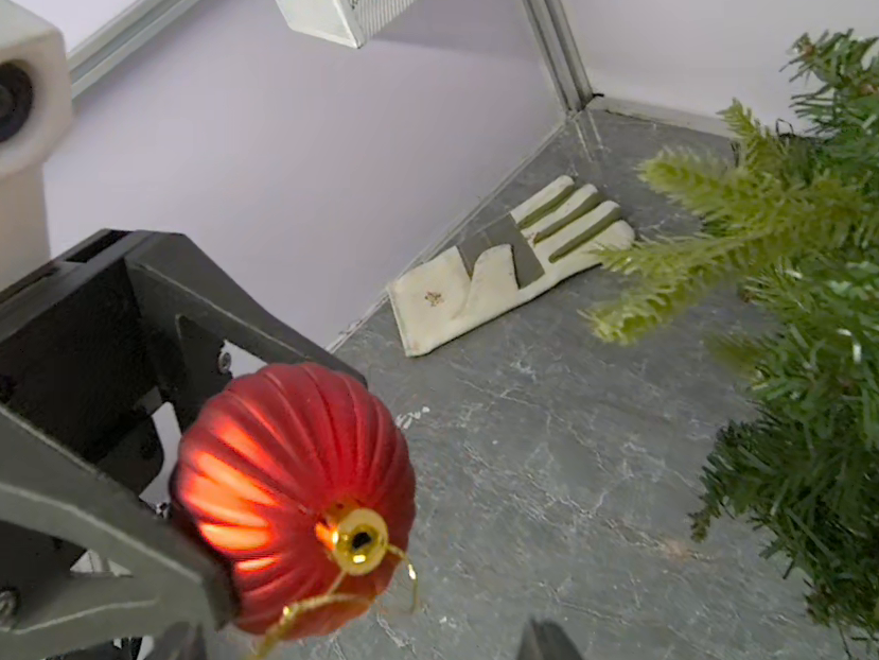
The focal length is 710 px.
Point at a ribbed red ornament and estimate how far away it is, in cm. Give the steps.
Location: (297, 473)
Opposite edges: (207, 542), (405, 446)
Size in the image = √((405 - 207)² + (542 - 446)²) = 220 px
True size ≈ 4.1 cm
Depth = focal length · true size / size in the image = 710 · 4.1 / 220 = 13.2 cm
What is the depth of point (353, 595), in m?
0.137
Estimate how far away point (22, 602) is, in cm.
14.8
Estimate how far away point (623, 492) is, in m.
0.530
